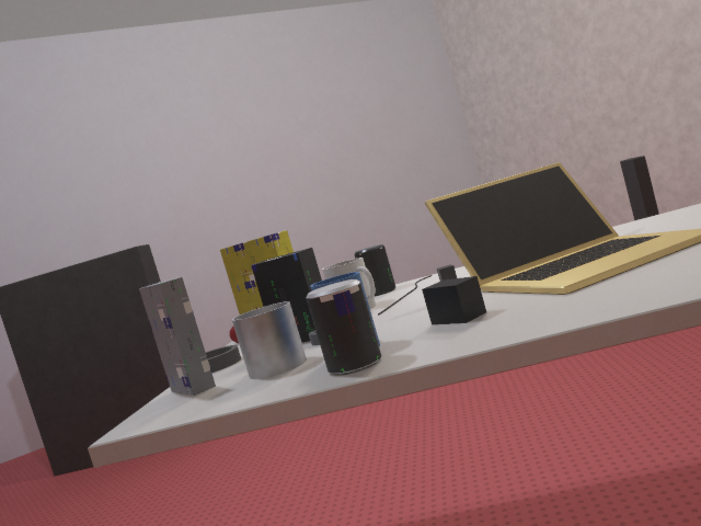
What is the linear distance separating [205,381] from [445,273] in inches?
22.86

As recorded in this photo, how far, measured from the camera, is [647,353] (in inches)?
93.73

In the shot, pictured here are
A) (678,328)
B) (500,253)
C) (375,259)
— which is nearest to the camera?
(678,328)

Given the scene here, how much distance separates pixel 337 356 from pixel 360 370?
0.113ft

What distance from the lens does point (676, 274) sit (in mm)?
788

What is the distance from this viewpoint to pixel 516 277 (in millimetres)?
1025

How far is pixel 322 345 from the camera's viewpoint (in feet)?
2.53

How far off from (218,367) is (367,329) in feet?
1.24

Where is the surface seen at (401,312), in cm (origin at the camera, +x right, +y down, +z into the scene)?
(9.2, 9.0, 108.1)

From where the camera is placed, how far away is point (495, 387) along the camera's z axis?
98.06 inches

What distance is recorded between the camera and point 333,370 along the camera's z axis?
0.77 metres

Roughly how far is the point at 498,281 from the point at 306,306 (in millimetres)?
341

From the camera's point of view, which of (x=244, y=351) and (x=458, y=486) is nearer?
(x=244, y=351)

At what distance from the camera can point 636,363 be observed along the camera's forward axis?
2.31m

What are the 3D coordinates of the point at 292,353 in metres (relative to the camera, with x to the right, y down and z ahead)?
(-0.085, 0.133, 0.882)

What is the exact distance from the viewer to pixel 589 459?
5.556 ft

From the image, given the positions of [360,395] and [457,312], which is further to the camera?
[457,312]
